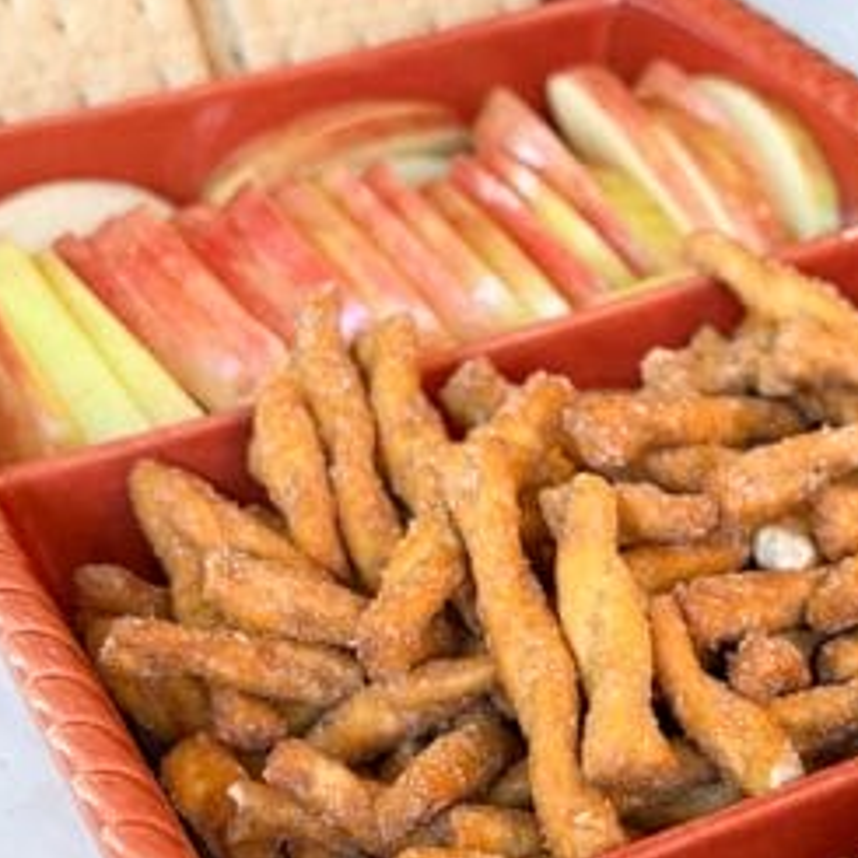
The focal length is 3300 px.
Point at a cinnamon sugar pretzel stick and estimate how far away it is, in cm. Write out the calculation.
Position in the image: (527, 649)
Edge pixels: (471, 439), (586, 856)
Size in pixels = √((586 - 471)² + (856 - 439)²) = 433 px
True size ≈ 3.9 cm
Depth = focal length × true size / size in pixels = 3300 × 3.9 / 433 = 29.7 cm
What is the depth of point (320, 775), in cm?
28.8
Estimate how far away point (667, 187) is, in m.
0.38
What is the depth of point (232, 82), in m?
0.39
